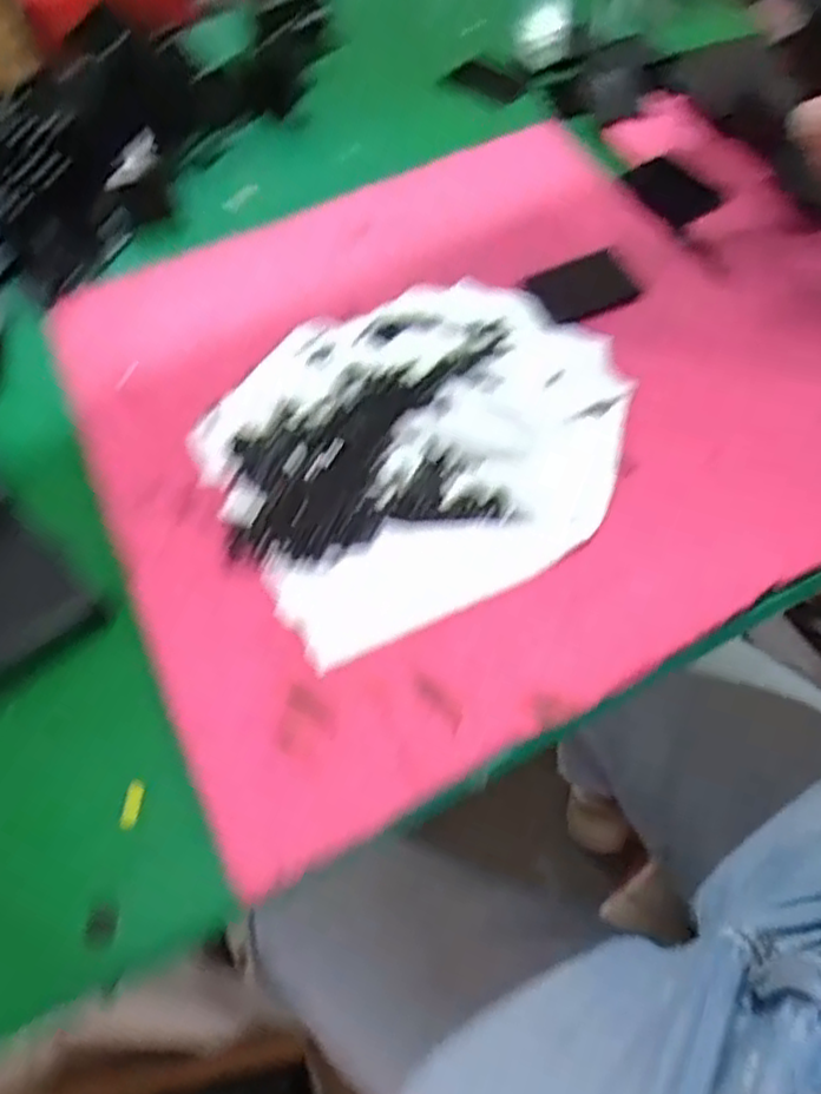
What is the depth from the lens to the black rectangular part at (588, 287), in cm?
41.5
